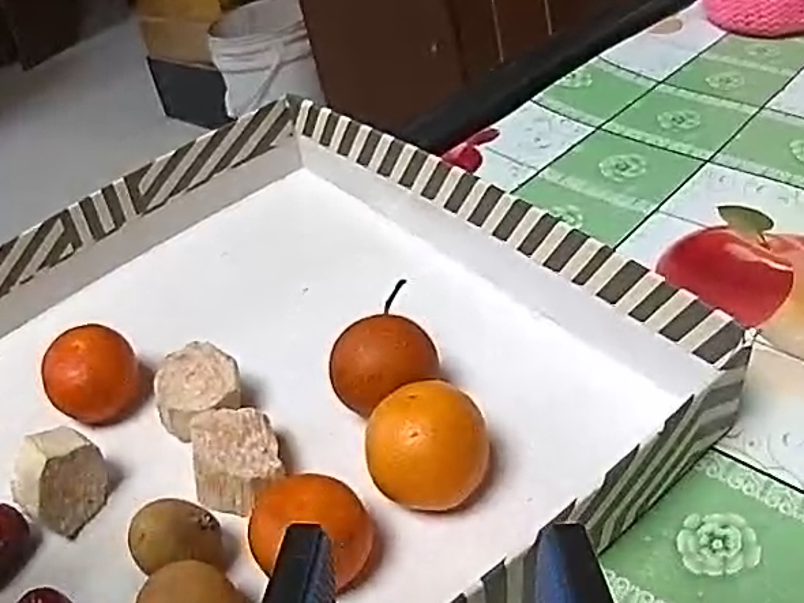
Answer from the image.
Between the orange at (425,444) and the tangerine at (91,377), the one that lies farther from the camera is the tangerine.
